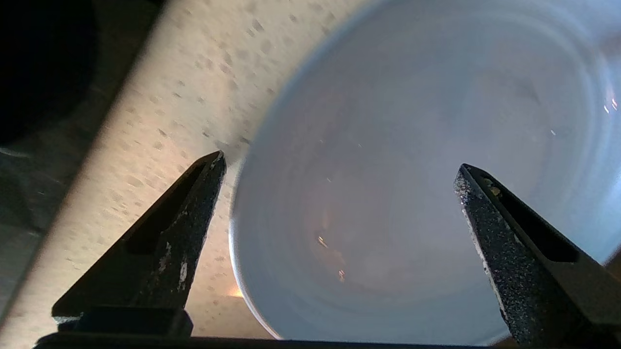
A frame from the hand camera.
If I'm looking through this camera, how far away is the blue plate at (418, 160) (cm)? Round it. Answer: 15 cm.
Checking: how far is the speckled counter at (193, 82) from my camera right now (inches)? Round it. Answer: 4 in.
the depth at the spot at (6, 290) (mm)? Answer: 129 mm.
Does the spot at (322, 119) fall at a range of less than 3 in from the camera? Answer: No.
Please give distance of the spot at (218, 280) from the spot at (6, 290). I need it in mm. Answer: 84 mm.
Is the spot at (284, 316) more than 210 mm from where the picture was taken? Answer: No.
